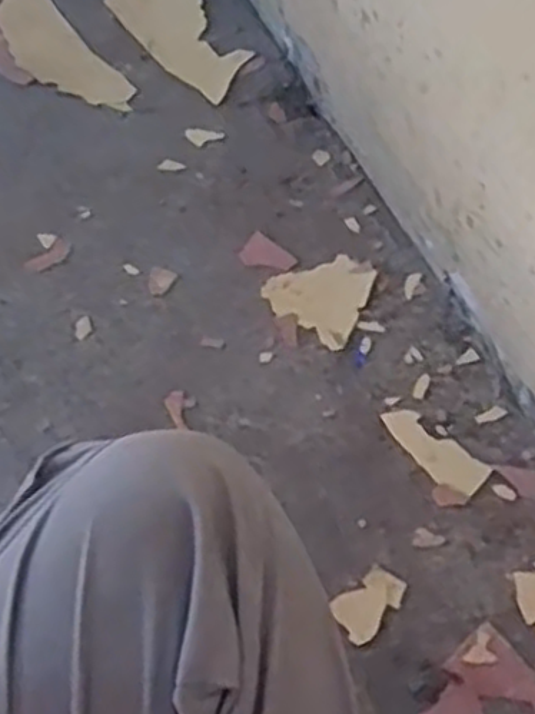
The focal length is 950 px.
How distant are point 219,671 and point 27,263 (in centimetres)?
46.9

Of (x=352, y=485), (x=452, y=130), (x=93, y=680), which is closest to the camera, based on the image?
(x=93, y=680)

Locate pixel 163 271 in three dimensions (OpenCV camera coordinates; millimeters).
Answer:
(-88, -73, 804)

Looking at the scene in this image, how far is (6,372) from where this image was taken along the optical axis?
781 mm

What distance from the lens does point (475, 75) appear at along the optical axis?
22.42 inches

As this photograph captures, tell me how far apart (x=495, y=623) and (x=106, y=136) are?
536 mm

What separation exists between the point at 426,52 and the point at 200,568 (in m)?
0.365

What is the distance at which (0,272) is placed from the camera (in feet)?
2.668

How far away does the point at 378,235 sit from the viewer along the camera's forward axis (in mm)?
807

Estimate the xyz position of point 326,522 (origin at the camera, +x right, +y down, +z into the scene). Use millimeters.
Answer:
(43, 119, 705)

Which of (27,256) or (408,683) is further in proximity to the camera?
(27,256)

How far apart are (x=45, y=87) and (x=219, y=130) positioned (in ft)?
0.598

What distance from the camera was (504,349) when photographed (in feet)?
2.333

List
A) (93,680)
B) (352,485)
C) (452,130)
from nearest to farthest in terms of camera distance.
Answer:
(93,680) < (452,130) < (352,485)

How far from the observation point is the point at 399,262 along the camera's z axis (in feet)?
2.615

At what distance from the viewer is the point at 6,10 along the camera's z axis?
3.163 feet

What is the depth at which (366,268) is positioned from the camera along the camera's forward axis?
0.795 m

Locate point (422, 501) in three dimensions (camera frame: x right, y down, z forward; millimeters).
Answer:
(113, 104, 710)

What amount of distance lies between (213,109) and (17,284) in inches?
9.90

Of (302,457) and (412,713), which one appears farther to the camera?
(302,457)

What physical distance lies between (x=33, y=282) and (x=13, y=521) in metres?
0.357

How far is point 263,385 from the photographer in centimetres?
75.7

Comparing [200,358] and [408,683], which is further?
[200,358]
